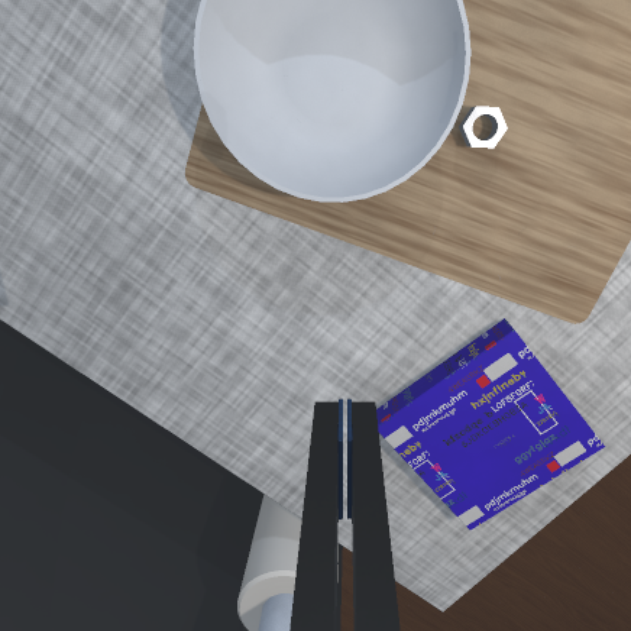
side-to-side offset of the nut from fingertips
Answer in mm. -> 100 mm to the right.
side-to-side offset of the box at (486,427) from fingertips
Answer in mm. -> 109 mm to the right.
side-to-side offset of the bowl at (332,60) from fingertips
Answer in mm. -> 8 mm to the left.
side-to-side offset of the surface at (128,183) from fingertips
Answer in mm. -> 153 mm to the left.
